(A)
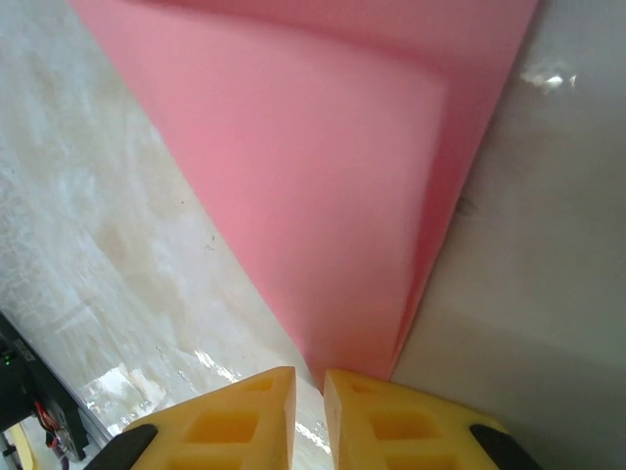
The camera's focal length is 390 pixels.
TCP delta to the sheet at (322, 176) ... right 0.1 centimeters, up 5.2 centimeters, forward 0.1 centimeters
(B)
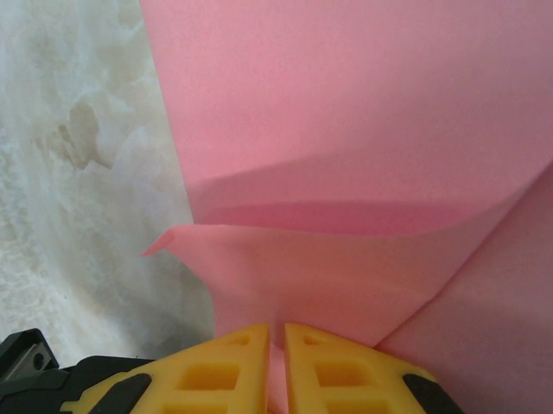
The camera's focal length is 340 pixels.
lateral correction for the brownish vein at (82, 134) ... left
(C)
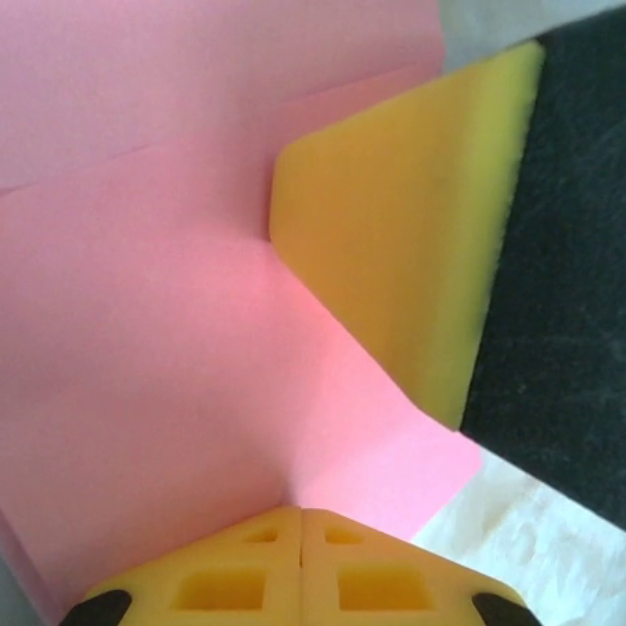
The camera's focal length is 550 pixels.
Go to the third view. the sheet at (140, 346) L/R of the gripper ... left
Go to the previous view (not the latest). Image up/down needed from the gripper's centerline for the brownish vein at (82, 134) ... up
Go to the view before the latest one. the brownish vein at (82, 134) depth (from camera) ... 14.1 centimeters
